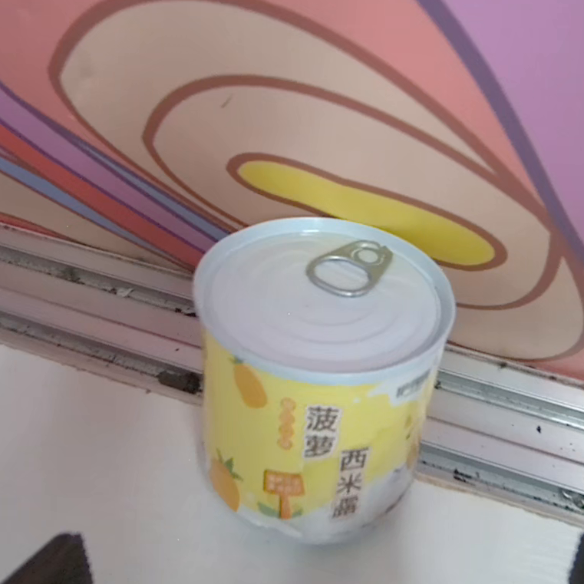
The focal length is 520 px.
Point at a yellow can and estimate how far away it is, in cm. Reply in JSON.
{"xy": [321, 382], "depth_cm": 12.9}
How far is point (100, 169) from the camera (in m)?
0.20
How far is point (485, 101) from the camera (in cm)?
11.8
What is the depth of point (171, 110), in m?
0.16
